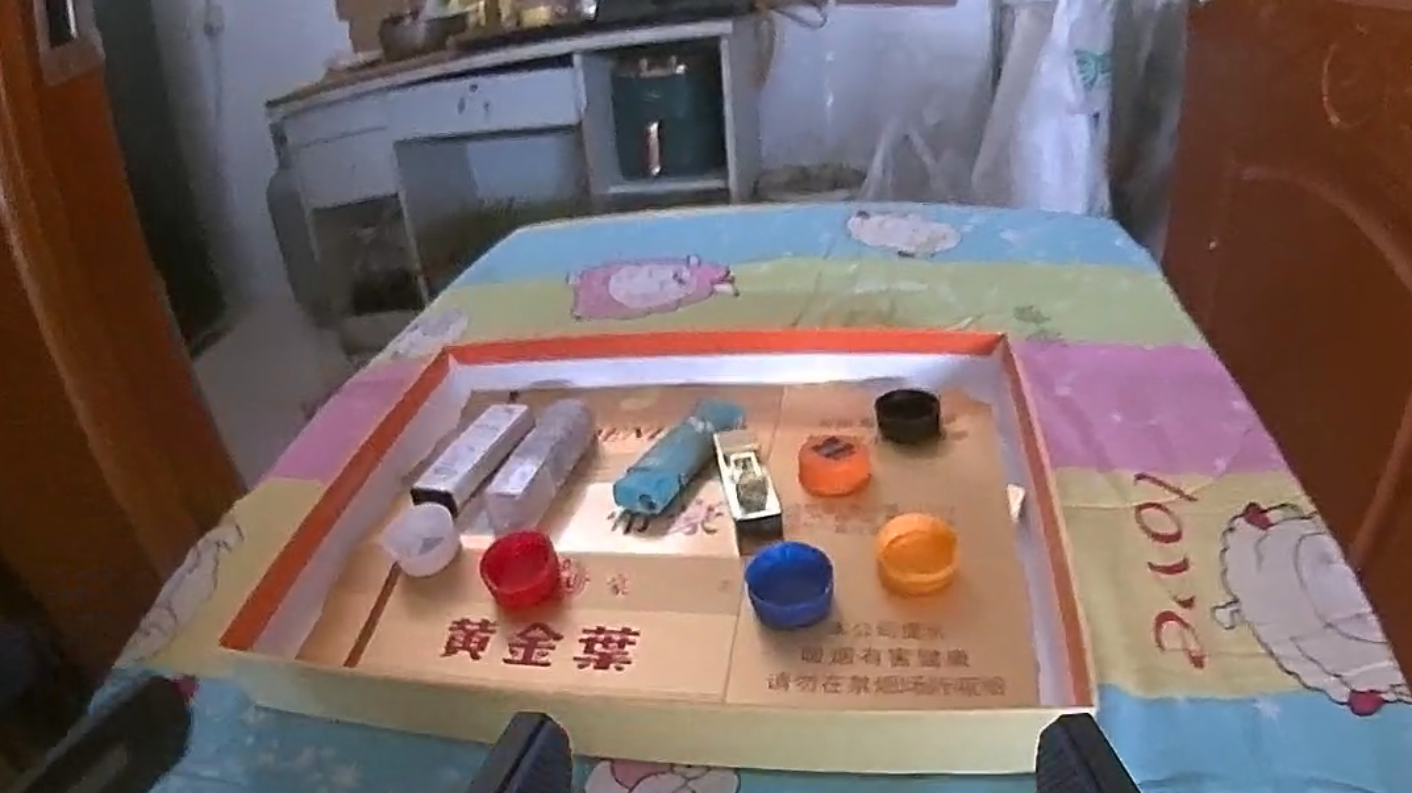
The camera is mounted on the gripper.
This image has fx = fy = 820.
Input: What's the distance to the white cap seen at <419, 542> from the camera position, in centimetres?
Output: 30.1 centimetres
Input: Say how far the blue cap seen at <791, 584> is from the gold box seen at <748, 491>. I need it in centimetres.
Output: 4.5 centimetres
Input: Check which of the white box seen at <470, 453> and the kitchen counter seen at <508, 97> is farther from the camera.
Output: the kitchen counter
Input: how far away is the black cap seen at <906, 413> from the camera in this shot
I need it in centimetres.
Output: 37.2 centimetres
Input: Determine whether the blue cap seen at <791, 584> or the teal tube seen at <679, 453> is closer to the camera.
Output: the blue cap
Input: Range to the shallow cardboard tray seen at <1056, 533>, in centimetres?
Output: 26.9 centimetres
